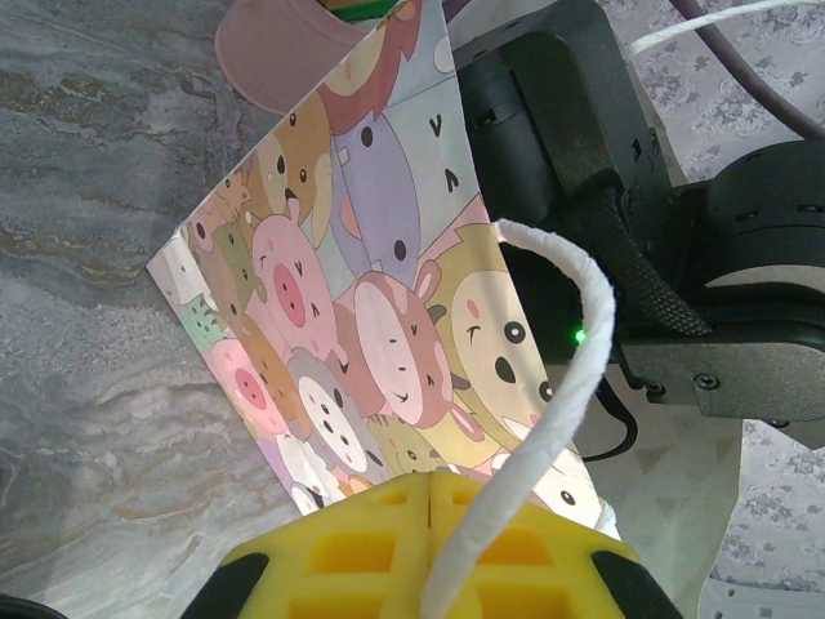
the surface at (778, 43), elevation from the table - 27 cm
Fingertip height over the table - 27 cm
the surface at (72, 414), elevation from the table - 0 cm
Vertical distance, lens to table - 34 cm
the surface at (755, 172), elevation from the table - 30 cm
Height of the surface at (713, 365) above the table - 29 cm
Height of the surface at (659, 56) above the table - 17 cm
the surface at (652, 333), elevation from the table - 28 cm
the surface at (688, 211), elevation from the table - 28 cm
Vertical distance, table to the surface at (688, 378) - 28 cm
